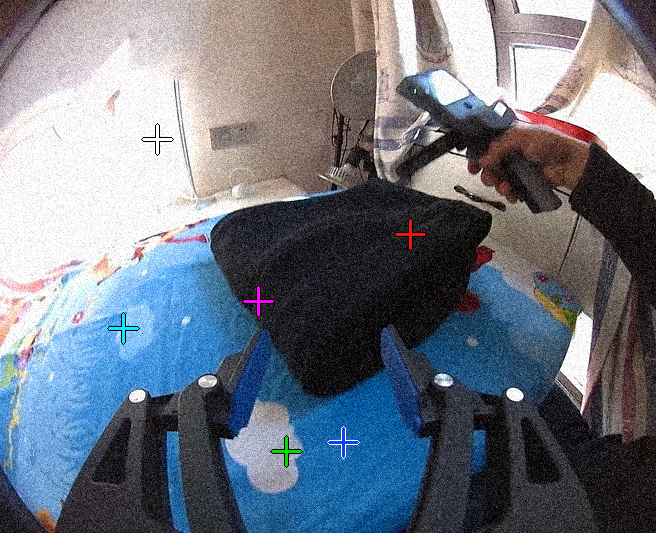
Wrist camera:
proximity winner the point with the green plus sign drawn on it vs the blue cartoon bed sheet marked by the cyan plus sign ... the point with the green plus sign drawn on it
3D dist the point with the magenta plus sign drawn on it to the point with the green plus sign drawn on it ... 0.13 meters
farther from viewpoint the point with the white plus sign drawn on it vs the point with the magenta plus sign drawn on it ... the point with the white plus sign drawn on it
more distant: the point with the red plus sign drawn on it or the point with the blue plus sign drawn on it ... the point with the red plus sign drawn on it
